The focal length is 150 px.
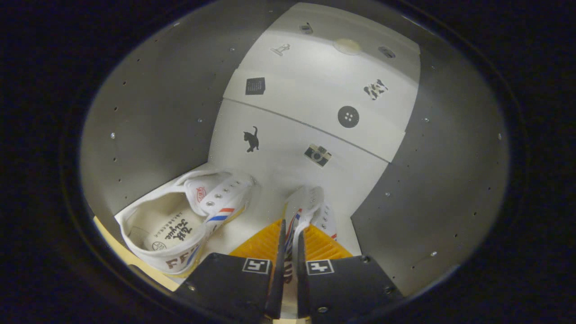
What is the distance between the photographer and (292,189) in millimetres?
281

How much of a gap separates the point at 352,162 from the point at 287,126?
135 mm

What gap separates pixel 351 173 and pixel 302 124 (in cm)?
13.4

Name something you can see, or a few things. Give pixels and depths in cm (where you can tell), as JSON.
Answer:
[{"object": "dark square", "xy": [255, 86], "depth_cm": 22.3}, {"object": "black cat", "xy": [252, 139], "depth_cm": 25.8}, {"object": "shoe cabinet", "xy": [157, 117]}, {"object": "white back panel", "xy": [315, 90], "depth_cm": 21.7}, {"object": "round button", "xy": [348, 116], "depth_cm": 22.5}]

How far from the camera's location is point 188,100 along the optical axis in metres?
0.156

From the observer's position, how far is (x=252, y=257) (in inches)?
3.23

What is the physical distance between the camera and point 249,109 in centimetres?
23.9

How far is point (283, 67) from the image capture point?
20.7 cm

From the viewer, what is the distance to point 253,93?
0.229 meters

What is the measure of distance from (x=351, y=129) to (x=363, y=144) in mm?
37

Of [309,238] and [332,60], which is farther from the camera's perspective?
[332,60]

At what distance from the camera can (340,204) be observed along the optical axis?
0.280 meters

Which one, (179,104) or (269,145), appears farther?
(269,145)

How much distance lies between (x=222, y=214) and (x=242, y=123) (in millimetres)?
190

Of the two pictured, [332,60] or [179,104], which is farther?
[332,60]

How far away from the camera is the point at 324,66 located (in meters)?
0.199

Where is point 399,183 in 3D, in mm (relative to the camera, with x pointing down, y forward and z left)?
(29, 187, -169)

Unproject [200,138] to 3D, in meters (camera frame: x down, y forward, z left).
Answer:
(-0.064, 0.233, 0.172)
